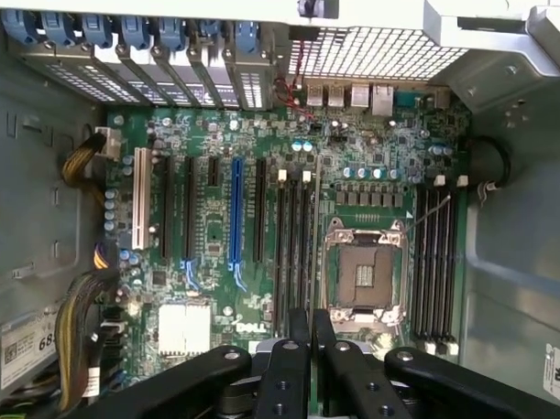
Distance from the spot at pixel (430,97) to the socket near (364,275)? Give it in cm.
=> 16.7 cm.
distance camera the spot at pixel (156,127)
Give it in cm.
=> 31.5 cm.
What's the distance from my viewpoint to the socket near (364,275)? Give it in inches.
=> 12.7 in.
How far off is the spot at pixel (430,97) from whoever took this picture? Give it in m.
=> 0.312 m.
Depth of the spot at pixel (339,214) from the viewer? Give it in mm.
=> 321 mm.
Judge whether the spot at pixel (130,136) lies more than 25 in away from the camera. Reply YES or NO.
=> NO.
